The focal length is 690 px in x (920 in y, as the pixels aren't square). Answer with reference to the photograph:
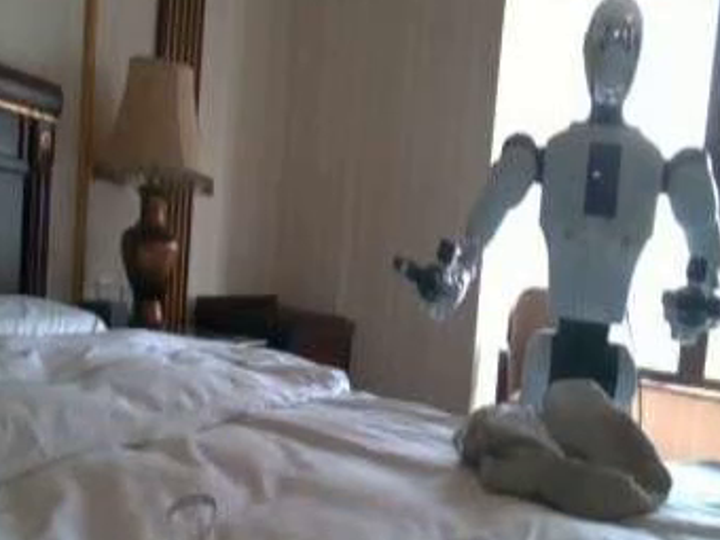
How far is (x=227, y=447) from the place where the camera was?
42.50 inches

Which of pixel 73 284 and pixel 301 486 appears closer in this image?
pixel 301 486

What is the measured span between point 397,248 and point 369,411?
216.7 centimetres

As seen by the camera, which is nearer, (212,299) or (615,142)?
(615,142)

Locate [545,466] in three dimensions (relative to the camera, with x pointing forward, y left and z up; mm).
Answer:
(1115, -296, -239)

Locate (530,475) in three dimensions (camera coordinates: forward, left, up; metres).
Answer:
(1.125, -0.275, -0.252)

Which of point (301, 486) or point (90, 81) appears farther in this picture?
point (90, 81)

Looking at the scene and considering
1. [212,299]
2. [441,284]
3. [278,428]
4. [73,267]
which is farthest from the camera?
[212,299]

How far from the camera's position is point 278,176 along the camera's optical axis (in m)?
3.942

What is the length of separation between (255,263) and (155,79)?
1430mm

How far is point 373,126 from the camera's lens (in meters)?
3.820

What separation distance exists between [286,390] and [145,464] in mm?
635

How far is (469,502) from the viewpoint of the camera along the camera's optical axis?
1.051 meters

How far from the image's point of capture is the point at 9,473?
848 millimetres

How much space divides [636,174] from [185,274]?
76.51 inches

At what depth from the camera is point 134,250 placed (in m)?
2.387

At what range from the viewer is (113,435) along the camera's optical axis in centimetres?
103.5

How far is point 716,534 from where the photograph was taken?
41.44 inches

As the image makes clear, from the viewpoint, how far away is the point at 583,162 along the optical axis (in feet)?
5.999

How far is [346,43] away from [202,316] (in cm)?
146.6

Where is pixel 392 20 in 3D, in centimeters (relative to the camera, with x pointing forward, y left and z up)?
(378.8, -16.7, 99.2)

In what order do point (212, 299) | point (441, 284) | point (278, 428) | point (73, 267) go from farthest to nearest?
point (212, 299) > point (73, 267) > point (441, 284) > point (278, 428)

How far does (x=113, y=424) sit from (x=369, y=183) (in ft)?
9.374
